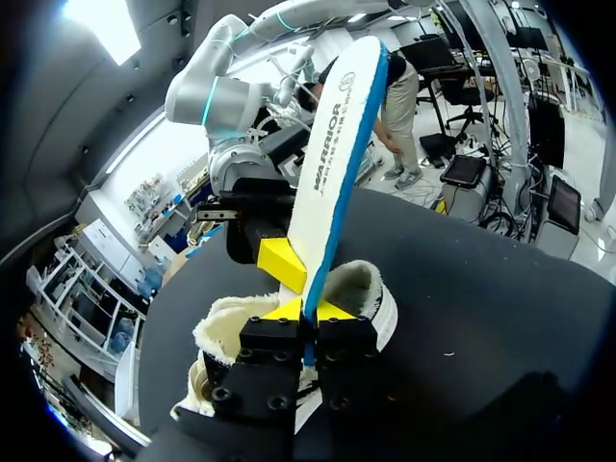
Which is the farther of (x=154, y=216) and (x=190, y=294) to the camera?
(x=154, y=216)

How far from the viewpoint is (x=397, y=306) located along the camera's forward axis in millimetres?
166

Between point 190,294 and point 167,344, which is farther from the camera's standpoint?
point 190,294

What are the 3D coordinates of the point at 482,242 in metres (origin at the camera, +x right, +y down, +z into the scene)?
(0.176, 0.016, 0.152)

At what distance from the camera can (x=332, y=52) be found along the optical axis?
3689mm

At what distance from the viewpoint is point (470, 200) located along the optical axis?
2.368ft

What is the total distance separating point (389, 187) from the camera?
1.65 metres

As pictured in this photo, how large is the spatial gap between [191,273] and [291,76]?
4.144 feet

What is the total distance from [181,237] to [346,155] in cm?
419.7

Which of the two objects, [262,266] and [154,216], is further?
[154,216]

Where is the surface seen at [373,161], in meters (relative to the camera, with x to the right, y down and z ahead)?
(0.661, -0.677, 1.968)

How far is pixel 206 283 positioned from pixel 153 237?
426.2 cm

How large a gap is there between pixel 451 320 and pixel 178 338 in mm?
442

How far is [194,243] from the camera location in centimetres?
114.6

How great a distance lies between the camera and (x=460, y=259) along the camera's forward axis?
158 mm

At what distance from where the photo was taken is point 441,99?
225.9 cm

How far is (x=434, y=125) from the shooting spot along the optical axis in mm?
1995

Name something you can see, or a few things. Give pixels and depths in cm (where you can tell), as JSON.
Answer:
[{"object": "insole", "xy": [337, 144]}, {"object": "shoe", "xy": [371, 290], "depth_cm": 14.5}]
